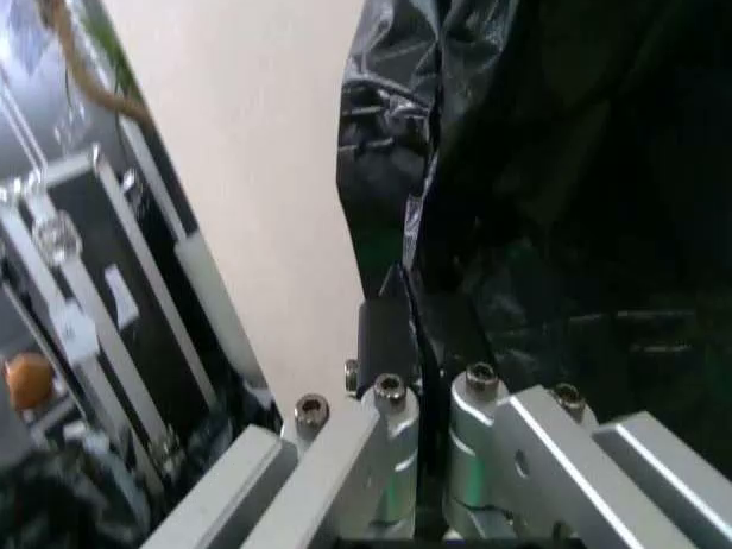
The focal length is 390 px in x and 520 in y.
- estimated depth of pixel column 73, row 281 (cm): 89.5
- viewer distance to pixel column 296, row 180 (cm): 52.6
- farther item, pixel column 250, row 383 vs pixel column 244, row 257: pixel column 250, row 383
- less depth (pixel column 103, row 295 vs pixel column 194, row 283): pixel column 103, row 295
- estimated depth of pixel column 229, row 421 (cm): 107.3
